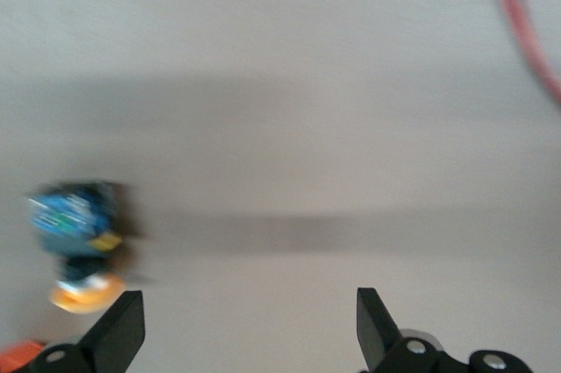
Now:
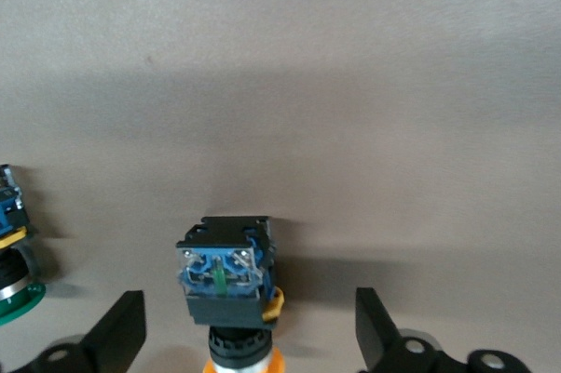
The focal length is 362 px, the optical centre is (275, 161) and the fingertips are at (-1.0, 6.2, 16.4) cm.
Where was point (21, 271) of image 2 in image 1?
out of view
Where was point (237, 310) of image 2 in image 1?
[77, 243]
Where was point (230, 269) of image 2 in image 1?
[71, 215]
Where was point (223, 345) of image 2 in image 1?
[70, 270]
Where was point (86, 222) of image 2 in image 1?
out of view
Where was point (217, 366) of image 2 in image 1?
[66, 286]
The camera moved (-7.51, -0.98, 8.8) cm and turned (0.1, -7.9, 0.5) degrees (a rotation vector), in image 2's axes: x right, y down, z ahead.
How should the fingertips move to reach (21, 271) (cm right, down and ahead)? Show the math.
In image 1: out of view, so can't triangulate
Estimated depth ≈ 18.6 cm
Right of the camera ≈ -13.2 cm
Down from the camera ≈ 5.7 cm
Offset = (right, down, depth) - fingertips = (-13.2, 5.7, 18.6) - (-1.0, 6.2, 16.4) = (-12.2, -0.5, 2.2) cm
Between the fingers? no
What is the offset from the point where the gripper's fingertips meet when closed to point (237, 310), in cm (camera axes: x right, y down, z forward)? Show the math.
In image 1: (77, 243)
Lens distortion: small
Corrected for the turn = (77, 243) rotated by (-0.1, 7.9, -0.5) degrees = (138, 240)
Disparity in x = 138 - 237 = -99 px
Pixels from centre = 138 - 275 = -137 px
Depth = (focal length * move right - pixels from centre * move ahead) / disparity = (362 * (-7.51) - (-137) * 8.8) / (-99) = (-2718.62 - (-1205.6)) / (-99) = -1513.02 / (-99) = 15.3 cm
Right of the camera = (x - centre x) * depth / focal length = (237 - 275) * 15.3 / 362 = -1.6 cm
Down from the camera = (y - centre y) * depth / focal length = (310 - 161) * 15.3 / 362 = 6.3 cm
Offset = (right, down, depth) - fingertips = (-1.6, 6.3, 15.3) - (-1.0, 6.2, 16.4) = (-0.6, 0.1, -1.1) cm
Between the fingers? yes
